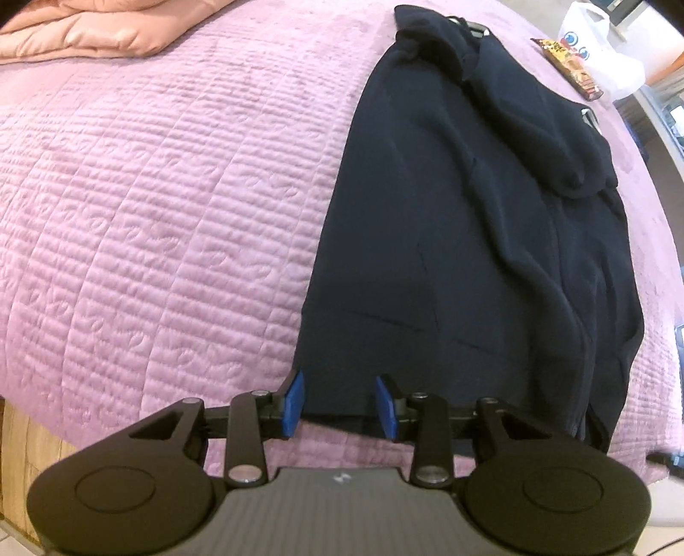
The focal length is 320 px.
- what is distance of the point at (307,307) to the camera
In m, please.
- About 0.185 meters.
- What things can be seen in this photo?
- There is a dark garment, a pink quilted bedcover, a folded peach quilt, a snack packet, a white plastic bag and a black gripper.
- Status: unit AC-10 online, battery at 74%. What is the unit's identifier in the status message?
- The unit's identifier is AC-10.
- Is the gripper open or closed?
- It is open.
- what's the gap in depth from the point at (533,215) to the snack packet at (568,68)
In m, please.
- by 0.296 meters
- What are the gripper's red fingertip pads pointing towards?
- The gripper's fingertip pads are blue, not red, and they point towards the dark garment.
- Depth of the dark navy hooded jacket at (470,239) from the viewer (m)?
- Roughly 0.235 meters.
